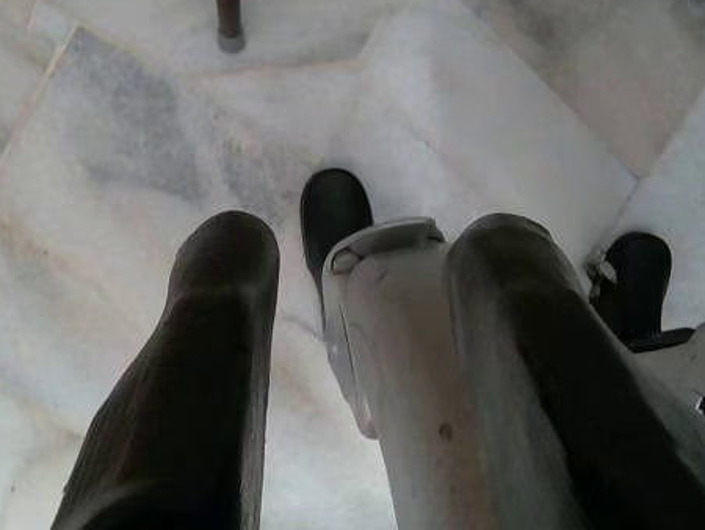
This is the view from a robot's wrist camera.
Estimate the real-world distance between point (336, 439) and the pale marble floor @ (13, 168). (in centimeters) It comes to 43.5 centimeters.
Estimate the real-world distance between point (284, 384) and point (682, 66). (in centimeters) It comes to 52.6 centimeters.
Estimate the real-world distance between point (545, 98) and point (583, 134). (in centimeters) It comes to 5.5 centimeters.
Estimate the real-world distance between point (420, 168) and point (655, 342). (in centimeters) It comes to 26.5 centimeters.
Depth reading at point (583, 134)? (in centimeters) About 66.1 centimeters from the camera.
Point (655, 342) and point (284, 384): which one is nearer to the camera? Going with point (655, 342).
